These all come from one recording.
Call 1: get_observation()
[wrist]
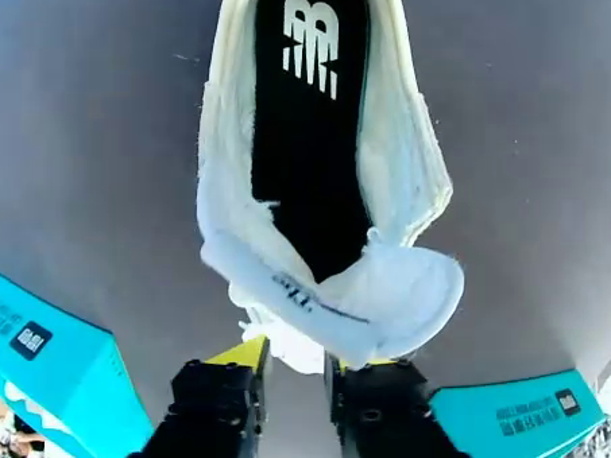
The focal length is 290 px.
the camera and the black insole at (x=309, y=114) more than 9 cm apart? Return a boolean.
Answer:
True
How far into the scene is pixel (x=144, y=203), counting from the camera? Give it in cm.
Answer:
20.9 cm
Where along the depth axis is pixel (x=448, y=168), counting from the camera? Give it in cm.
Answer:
18.9 cm
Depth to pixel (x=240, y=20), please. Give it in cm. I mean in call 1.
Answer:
9.5 cm
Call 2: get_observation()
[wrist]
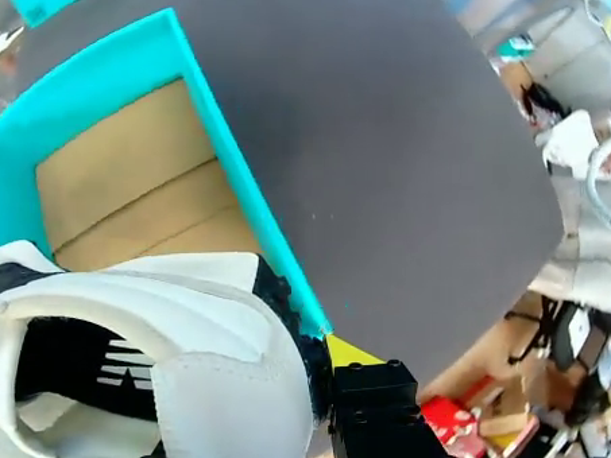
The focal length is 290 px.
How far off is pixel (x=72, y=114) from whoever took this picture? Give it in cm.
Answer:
26.3 cm
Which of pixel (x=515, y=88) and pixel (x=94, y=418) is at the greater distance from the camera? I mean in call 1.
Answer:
Pixel (x=94, y=418)
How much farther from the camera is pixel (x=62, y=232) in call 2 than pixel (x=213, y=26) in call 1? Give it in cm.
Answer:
13.5 cm
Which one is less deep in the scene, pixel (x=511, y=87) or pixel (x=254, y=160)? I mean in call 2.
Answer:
Pixel (x=254, y=160)
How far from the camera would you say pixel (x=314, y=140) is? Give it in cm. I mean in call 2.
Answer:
37.8 cm
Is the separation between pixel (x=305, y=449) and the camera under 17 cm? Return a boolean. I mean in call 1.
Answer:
False
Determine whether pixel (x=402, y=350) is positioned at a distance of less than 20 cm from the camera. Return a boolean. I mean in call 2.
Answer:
False
